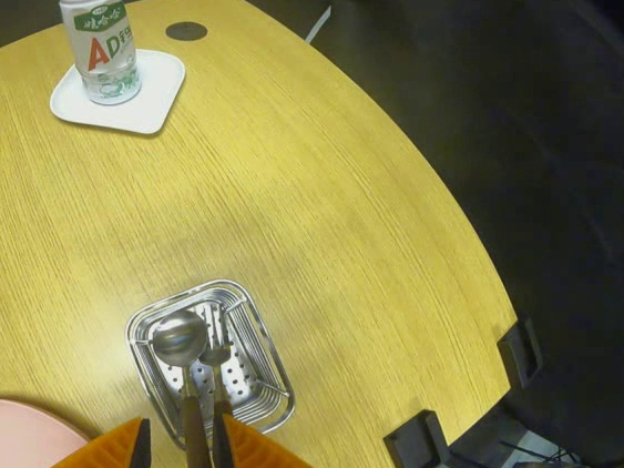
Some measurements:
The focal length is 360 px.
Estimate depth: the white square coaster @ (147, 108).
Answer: 34.3 cm
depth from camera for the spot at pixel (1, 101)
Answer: 30.1 cm
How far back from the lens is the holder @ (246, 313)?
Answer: 27.7 cm
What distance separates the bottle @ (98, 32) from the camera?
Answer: 23.9 cm
